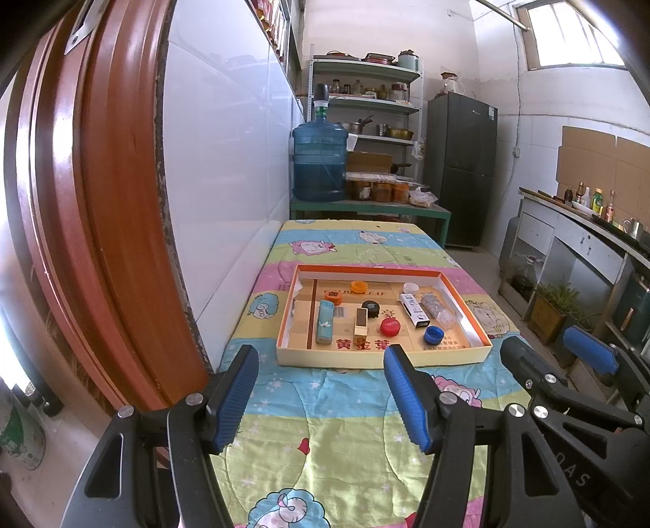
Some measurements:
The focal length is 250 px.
Locate a blue cap with one point.
=> 433,334
What's the depth of the spot at 305,93 in this frame? I need it in m. Tell me briefly.
=> 1.791 m, roughly.
Find the light-blue case. Give the pixel, then the depth in m.
=> 324,322, 0.357 m
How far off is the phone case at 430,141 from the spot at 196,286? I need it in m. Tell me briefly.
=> There isn't a phone case in this view.
